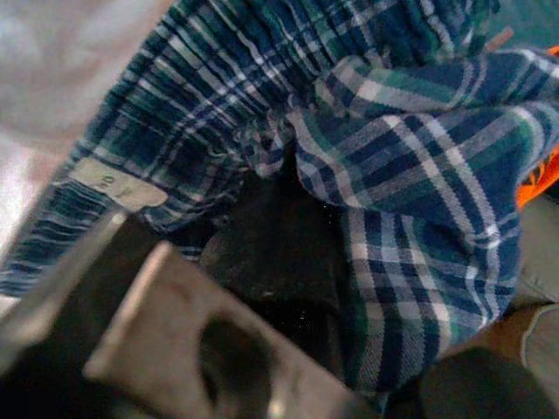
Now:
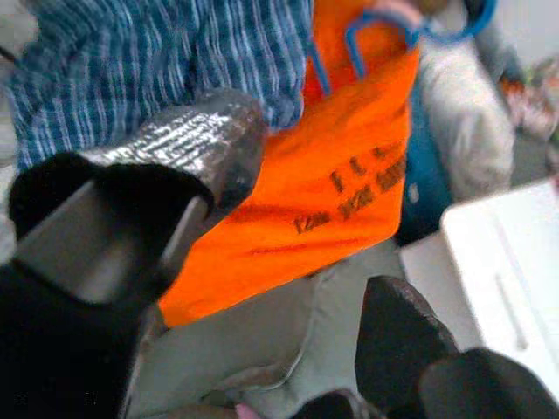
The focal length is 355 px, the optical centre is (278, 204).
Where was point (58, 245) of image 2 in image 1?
on the gripper
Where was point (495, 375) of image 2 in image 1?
on the gripper
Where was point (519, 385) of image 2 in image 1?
on the gripper
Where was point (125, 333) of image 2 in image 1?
on the gripper
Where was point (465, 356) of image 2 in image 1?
on the gripper
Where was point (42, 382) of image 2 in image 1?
on the gripper
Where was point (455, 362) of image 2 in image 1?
on the gripper
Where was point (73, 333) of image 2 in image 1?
on the gripper
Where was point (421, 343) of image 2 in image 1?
on the gripper
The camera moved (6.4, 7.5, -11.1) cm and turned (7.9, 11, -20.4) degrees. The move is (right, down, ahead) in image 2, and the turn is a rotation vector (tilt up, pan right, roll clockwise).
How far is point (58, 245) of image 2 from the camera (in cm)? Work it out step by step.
In image 1: it moves with the camera, so can't triangulate
Estimated depth: about 4.7 cm
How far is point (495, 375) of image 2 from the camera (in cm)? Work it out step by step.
In image 1: it moves with the camera, so can't triangulate
Estimated depth: about 6.2 cm
